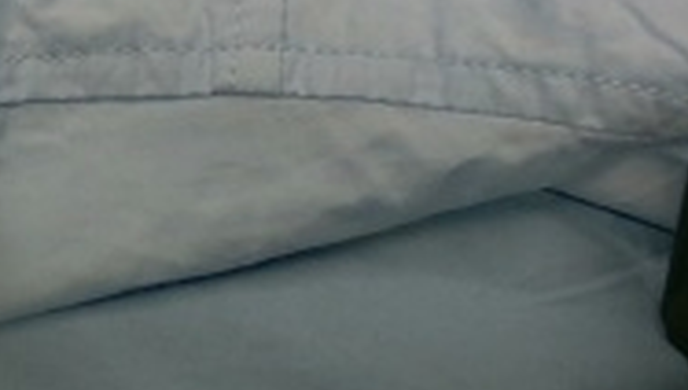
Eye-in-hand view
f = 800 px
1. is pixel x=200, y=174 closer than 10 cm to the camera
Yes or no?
yes
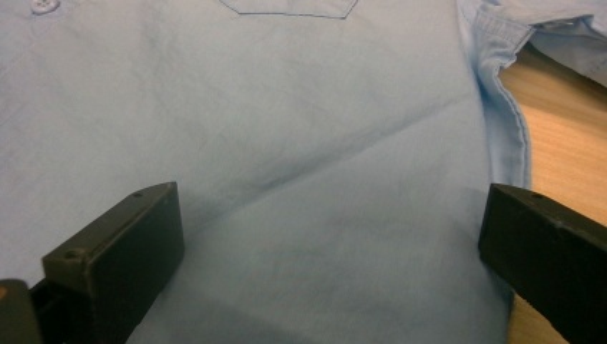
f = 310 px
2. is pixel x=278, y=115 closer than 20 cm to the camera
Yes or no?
yes
